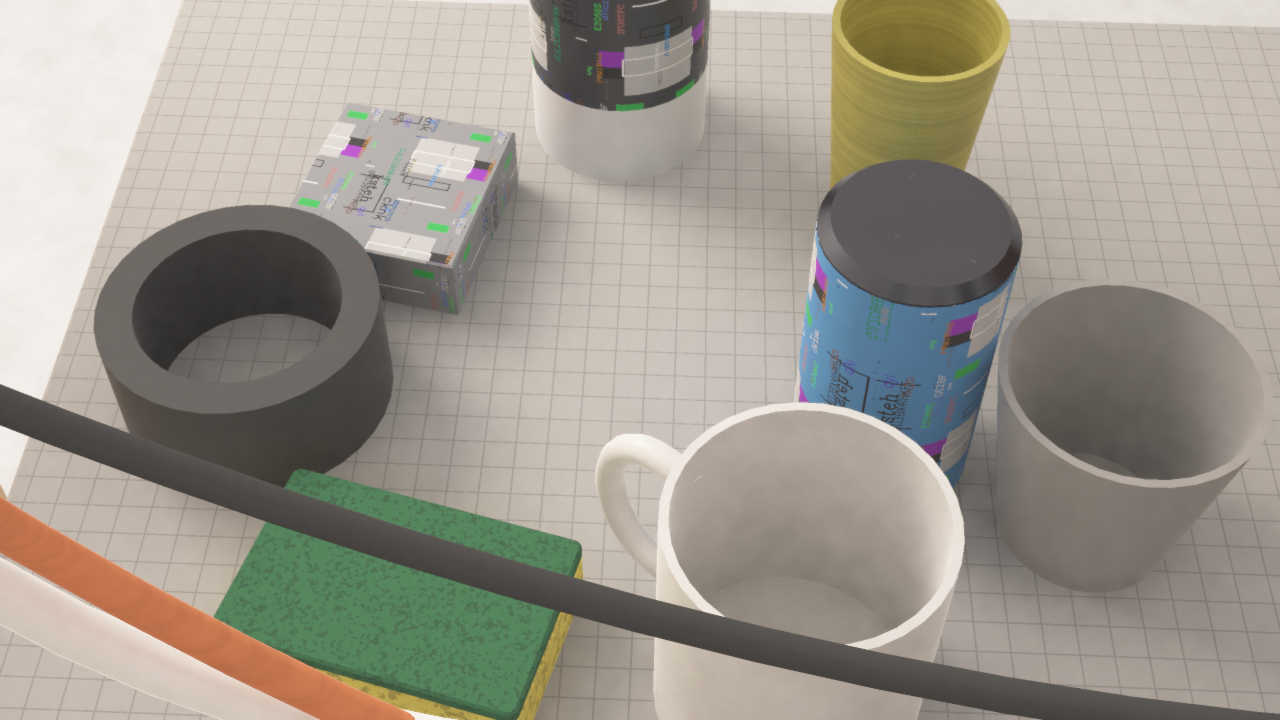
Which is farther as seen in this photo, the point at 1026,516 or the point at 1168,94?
the point at 1168,94

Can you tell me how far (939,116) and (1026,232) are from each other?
11.3cm

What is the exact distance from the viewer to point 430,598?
541 mm

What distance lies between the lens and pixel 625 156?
701 mm

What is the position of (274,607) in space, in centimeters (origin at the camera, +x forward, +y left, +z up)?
(53.8, 12.0, -8.1)

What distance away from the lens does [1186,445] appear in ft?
1.901

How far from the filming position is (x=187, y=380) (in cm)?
57.6

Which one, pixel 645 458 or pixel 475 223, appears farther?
pixel 475 223

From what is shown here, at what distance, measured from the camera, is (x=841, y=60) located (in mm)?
605

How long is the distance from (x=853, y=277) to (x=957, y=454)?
10.1cm

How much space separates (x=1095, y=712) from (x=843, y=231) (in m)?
0.293

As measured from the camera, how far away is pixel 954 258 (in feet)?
1.689

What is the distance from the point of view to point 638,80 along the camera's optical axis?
2.199 ft

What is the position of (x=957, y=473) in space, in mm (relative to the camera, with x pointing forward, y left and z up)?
(596, -115, -41)

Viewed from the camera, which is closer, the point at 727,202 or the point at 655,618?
the point at 655,618

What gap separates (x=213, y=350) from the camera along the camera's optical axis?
648mm

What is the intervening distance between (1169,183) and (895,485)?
0.277 meters
